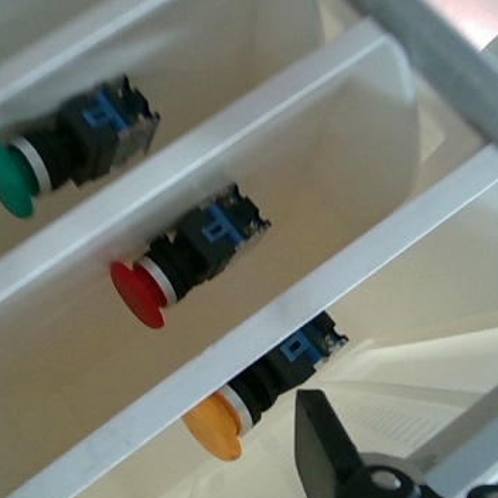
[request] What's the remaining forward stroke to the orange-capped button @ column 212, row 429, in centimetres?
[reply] The orange-capped button @ column 212, row 429 is 6.7 centimetres ahead.
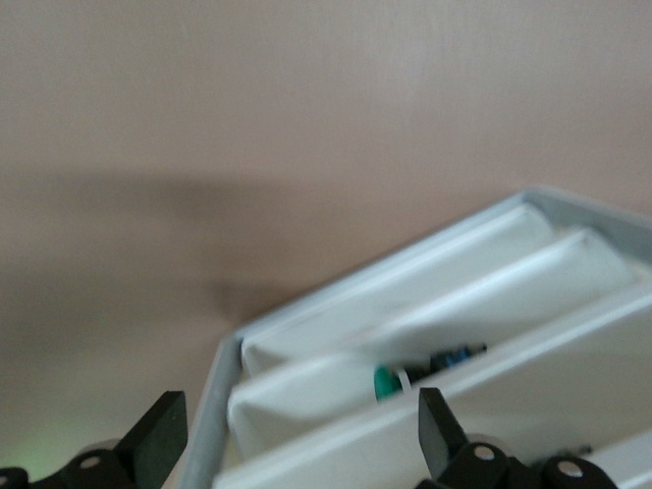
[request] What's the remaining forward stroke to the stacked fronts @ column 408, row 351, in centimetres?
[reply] The stacked fronts @ column 408, row 351 is 9.1 centimetres ahead.
